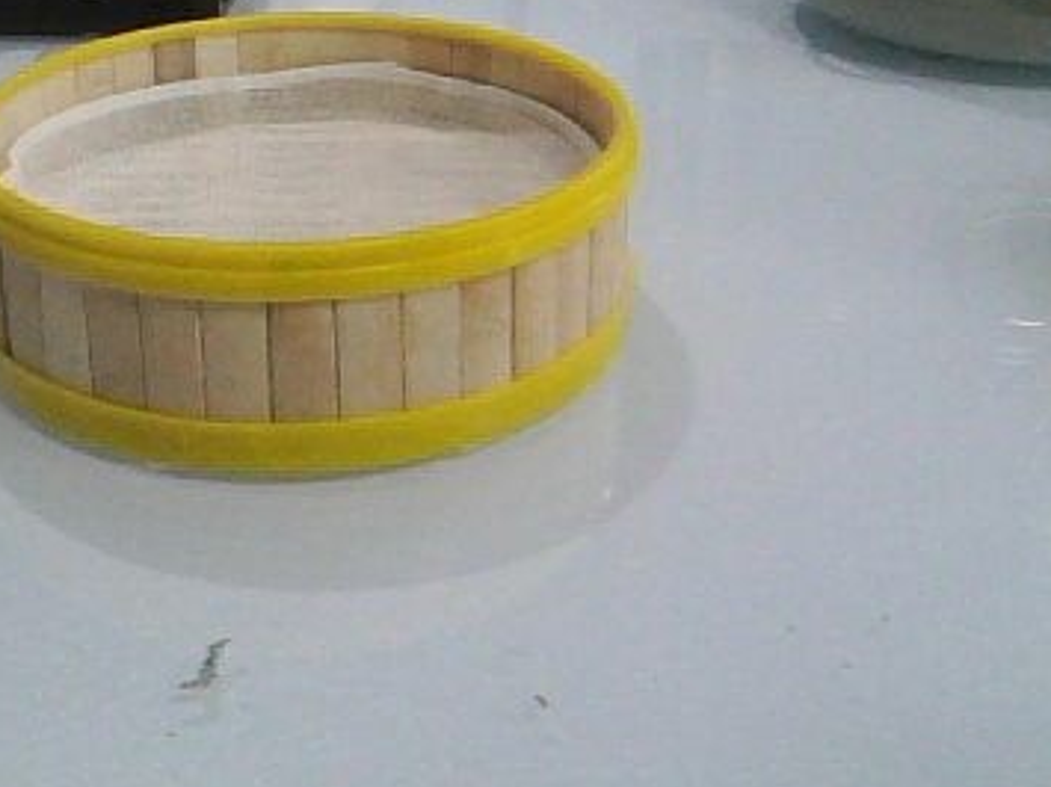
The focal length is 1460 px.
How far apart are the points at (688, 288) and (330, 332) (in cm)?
17.1
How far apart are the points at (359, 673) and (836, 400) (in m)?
0.18
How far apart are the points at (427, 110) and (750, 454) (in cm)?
20.9
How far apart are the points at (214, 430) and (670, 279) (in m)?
0.19
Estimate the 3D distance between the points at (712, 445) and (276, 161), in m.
0.20
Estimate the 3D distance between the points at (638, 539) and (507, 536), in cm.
3.4
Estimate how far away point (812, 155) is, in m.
0.62
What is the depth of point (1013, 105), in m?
0.68
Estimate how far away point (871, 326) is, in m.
0.48
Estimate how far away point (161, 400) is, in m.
0.40
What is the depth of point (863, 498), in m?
0.40
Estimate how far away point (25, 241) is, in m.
0.41
